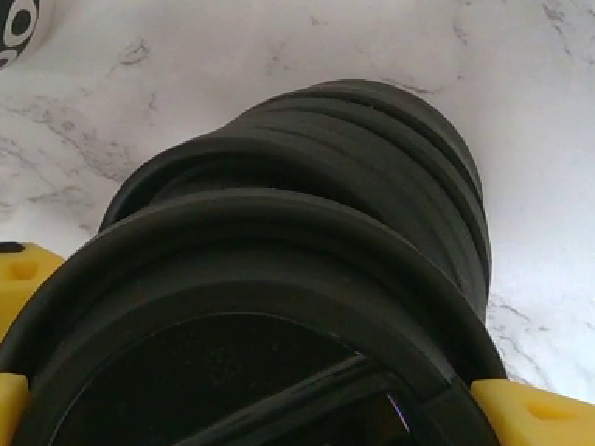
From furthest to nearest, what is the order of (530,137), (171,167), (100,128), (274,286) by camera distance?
(100,128) > (530,137) > (171,167) > (274,286)

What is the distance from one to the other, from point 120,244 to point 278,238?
2.4 centimetres

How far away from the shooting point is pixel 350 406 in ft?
0.277

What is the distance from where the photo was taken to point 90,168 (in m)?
0.250

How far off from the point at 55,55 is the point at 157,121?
0.053 metres

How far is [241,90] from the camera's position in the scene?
0.223m

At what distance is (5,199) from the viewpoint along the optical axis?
10.47 inches

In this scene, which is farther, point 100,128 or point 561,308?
point 100,128

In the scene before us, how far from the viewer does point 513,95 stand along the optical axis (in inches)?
7.90

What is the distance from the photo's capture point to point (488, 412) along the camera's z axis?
0.291 feet

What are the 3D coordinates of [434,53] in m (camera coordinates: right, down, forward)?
(0.045, -0.056, 0.203)

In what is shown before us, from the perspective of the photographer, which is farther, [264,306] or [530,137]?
[530,137]

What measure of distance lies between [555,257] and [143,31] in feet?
0.551

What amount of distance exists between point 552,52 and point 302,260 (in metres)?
0.144

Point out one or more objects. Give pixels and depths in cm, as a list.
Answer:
- top black lid (246,308): 8.2 cm

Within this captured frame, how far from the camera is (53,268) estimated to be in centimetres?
17.8

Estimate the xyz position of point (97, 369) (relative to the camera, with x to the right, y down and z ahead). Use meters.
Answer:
(-0.027, 0.019, 0.081)

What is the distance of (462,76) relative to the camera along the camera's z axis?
0.666 ft
